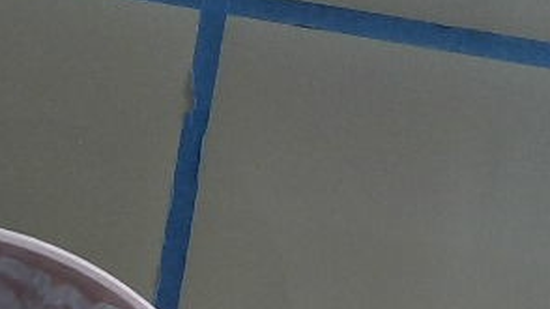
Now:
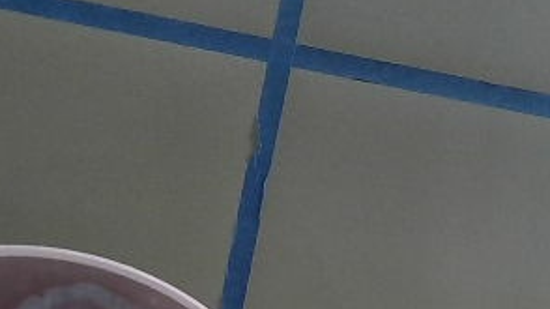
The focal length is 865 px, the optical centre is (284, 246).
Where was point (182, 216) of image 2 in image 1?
[114, 180]
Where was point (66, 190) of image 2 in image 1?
out of view
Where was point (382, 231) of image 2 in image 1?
[331, 190]
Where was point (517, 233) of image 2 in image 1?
[476, 187]
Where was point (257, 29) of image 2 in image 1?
out of view
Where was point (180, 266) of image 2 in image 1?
[114, 235]
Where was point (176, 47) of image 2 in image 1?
out of view
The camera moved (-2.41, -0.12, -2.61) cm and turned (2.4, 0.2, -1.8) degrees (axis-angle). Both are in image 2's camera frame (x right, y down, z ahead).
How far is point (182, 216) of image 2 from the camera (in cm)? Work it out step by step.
Match in image 1: (114, 180)
Lens distortion: small
With the camera's turn undone = (114, 180) rotated by (-2.4, -0.2, 1.8) degrees = (113, 211)
Shift in x = 113 - 182 = -69 px
Pixels from centre = 113 - 284 = -171 px
Depth = (focal length * move right - pixels from centre * move ahead) / shift = (865 * (-2.41) - (-171) * (-2.61)) / (-69) = (-2084.65 - 446.31) / (-69) = -2530.96 / (-69) = 36.7 cm
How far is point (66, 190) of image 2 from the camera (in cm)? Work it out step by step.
Match in image 1: out of view, so can't triangulate
Depth ~ 36.5 cm
